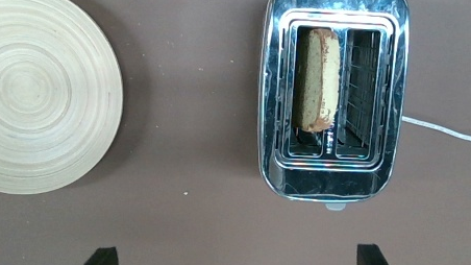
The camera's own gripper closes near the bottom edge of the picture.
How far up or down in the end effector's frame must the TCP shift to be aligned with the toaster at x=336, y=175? Down by 49 mm
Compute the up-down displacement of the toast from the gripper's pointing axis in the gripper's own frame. Up by 59 mm
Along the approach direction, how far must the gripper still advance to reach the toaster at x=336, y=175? 275 mm
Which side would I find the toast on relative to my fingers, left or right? Right
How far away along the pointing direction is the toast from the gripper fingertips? 240 mm
